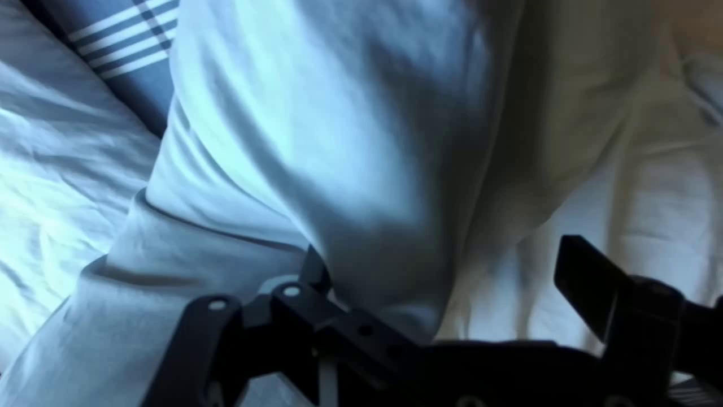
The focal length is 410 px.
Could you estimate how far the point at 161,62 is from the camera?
0.32m

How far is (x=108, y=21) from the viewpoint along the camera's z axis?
30.2 cm

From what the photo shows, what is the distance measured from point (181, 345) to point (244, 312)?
22 mm

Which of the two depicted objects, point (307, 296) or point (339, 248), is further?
point (339, 248)

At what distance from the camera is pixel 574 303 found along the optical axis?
145 millimetres

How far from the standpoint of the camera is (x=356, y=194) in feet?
0.45

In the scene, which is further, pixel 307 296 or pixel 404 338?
pixel 307 296

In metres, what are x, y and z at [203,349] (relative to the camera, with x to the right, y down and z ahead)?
(-0.035, 0.032, 0.091)

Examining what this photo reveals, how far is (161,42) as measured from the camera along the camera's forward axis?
1.007ft

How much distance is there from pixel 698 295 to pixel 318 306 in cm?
31.0

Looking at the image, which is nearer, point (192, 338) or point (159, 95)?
point (192, 338)

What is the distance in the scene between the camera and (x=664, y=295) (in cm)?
11.2

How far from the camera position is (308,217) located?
14.2cm

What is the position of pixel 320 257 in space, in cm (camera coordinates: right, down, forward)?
(-1.4, 1.7, 13.7)

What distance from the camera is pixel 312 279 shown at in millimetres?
126

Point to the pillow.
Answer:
[361, 170]

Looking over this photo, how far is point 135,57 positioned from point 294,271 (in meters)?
0.25

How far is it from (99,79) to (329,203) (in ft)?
0.97
